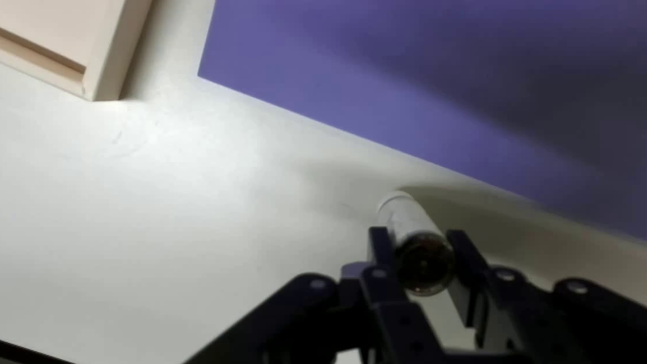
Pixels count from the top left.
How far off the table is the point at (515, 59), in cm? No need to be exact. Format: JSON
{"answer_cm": 0}
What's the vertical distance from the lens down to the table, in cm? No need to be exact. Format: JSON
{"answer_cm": 23}
